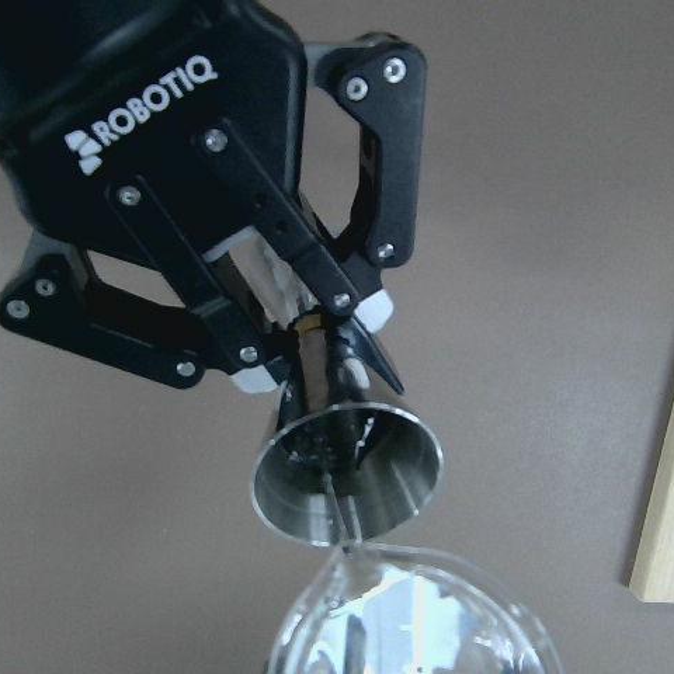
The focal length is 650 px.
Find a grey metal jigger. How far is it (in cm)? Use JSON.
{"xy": [348, 466], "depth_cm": 17.9}
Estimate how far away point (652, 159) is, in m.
0.409
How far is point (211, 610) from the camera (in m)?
0.428
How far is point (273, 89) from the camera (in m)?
0.161
